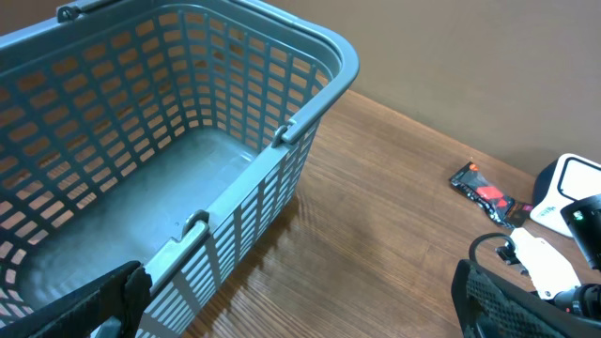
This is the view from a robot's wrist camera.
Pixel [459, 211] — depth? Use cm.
55.9 cm.
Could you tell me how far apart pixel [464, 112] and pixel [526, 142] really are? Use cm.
13.4 cm.
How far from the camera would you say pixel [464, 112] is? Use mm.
642 mm.
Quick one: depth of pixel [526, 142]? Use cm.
61.4 cm.
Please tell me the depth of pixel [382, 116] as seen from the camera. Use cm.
69.5 cm.
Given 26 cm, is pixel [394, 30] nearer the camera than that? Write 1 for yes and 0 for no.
0
